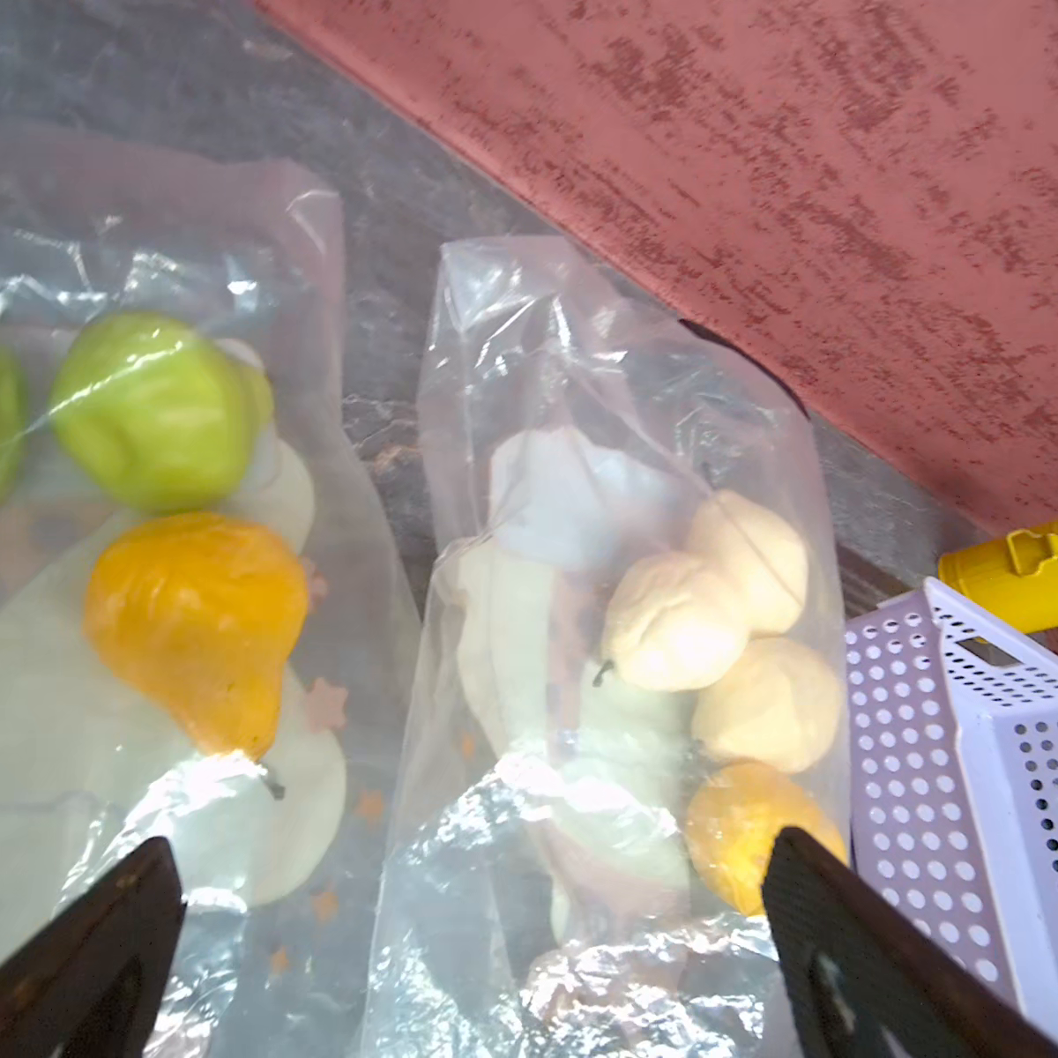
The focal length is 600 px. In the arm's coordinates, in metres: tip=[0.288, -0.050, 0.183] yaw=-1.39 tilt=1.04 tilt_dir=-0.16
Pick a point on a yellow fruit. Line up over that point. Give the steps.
Yellow fruit: pixel (194, 592)
Spot straight below the gripper: (250, 861)
Gap right in the image ≈ -0.042 m
Gap up in the image ≈ 0.074 m
Image right, in the arm's axes = (cos(yaw), sin(yaw)) = (cos(-1.39), sin(-1.39)) = (0.180, -0.984)
Image up, in the arm's axes = (-sin(yaw), cos(yaw)) = (0.984, 0.180)
Move = gap right × image right + gap up × image up = -0.042 × (0.180, -0.984) + 0.074 × (0.984, 0.180) = (0.065, 0.055) m
Goal = tip + move = (0.288, -0.050) + (0.065, 0.055) = (0.353, 0.005) m
Length of the move = √(0.065² + 0.055²) = 0.085 m
Lined up already (within 0.02 m)? 0.085 ≥ 0.02, so no
